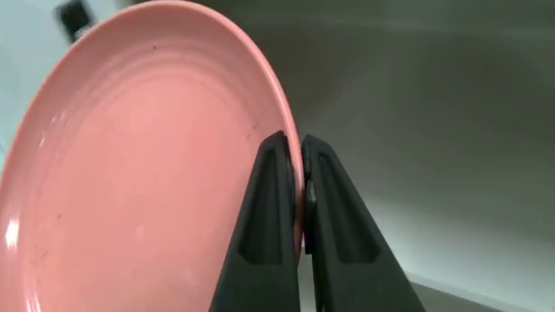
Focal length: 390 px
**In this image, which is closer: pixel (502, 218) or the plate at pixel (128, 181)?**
the plate at pixel (128, 181)

